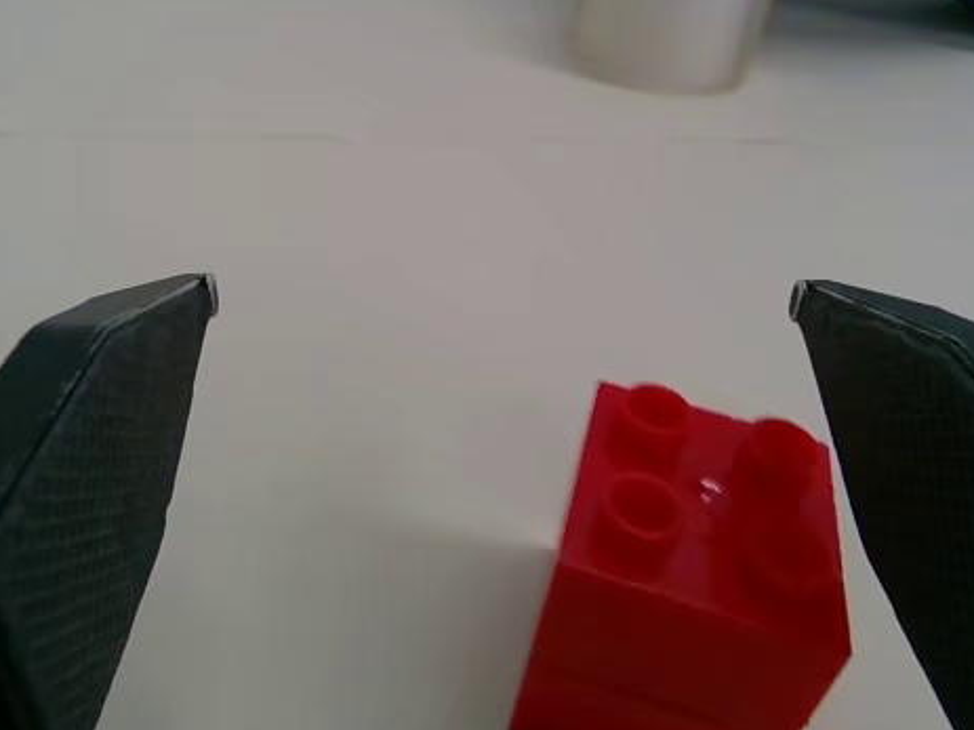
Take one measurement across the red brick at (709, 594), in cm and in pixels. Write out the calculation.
Actual span ≈ 3.2 cm
Edge pixels: (557, 555), (849, 631)
Span in pixels = √((849 − 557)² + (631 − 555)²) = 302 px
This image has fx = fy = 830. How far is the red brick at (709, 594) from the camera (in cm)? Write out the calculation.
Distance from the camera = focal length × actual span ÷ span in pixels = 830 × 3.2 ÷ 302 = 8.8 cm
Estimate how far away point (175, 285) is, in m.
0.091
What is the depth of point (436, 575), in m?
0.127
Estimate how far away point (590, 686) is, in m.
0.104
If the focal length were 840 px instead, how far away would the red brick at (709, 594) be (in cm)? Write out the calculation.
Distance from the camera = focal length × actual span ÷ span in pixels = 840 × 3.2 ÷ 302 = 8.9 cm
